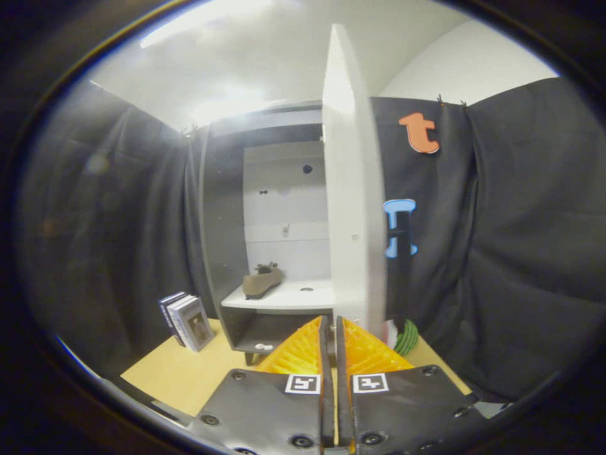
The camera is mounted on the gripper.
The distance separating the white shelf @ (286, 297) and the point at (481, 321) is roughly 0.90 m.
The white shelf @ (286, 297) appears at a camera distance of 0.57 m.
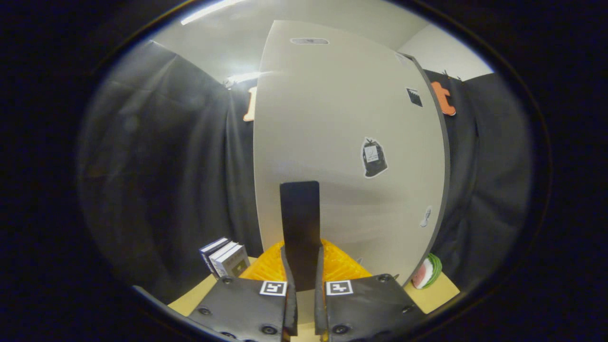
The distance separating the white shoe cabinet door @ (332, 142) and the flat black handle @ (299, 213) is roughly 0.09 m.
The point at (196, 93) appears at a camera distance of 0.54 m.
